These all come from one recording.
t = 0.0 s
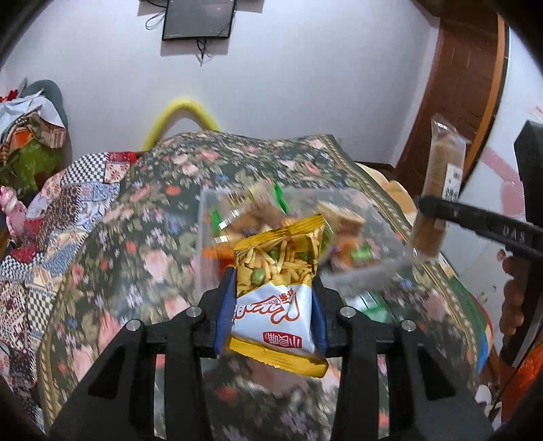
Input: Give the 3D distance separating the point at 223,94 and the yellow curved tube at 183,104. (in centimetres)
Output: 26.7 centimetres
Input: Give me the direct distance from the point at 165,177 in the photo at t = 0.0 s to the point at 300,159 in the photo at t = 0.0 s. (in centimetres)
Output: 34.9 centimetres
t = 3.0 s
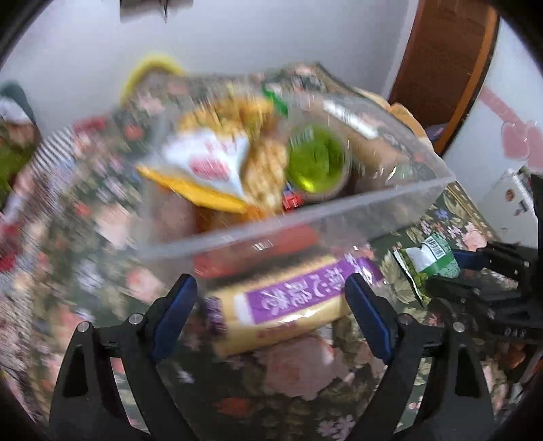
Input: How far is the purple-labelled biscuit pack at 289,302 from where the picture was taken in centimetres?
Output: 11.5 centimetres
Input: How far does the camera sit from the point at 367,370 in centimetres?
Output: 10.5 centimetres
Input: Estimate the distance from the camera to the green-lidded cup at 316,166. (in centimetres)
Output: 13.9 centimetres
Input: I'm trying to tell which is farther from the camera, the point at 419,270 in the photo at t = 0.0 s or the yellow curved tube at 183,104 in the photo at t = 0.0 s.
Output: The yellow curved tube at 183,104 in the photo at t = 0.0 s
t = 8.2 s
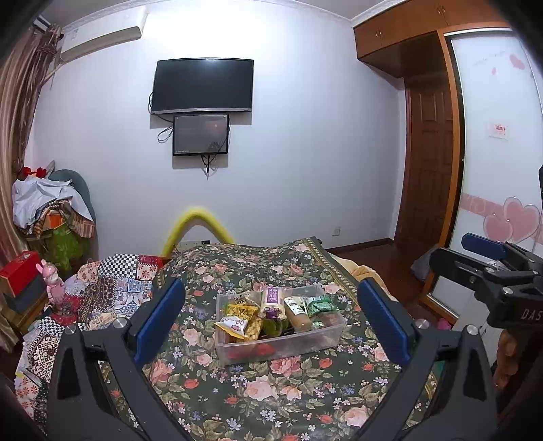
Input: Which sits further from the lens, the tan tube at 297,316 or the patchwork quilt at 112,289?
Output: The patchwork quilt
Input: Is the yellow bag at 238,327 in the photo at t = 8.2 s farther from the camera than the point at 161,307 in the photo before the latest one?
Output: Yes
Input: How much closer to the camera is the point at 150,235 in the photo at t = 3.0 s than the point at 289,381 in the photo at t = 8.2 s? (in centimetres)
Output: 21.0 centimetres
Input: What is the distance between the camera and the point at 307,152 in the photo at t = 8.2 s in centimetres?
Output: 165.7 centimetres
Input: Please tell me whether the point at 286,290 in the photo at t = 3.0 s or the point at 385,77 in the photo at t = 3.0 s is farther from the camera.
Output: The point at 385,77 in the photo at t = 3.0 s
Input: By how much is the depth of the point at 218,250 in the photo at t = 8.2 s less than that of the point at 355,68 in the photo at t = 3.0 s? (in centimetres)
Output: 54.4 centimetres
